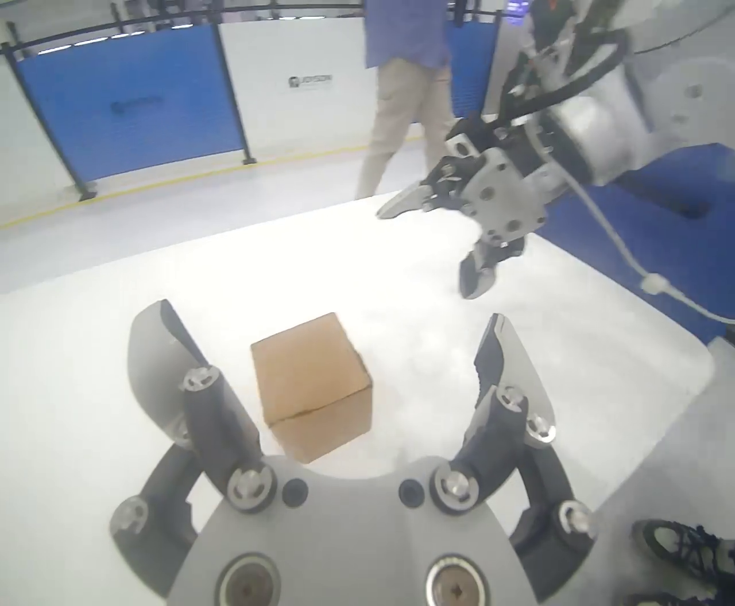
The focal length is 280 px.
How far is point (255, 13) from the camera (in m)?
2.119
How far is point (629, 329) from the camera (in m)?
0.342
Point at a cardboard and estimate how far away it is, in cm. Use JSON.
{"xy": [314, 384], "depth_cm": 20.2}
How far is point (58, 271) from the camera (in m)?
1.645
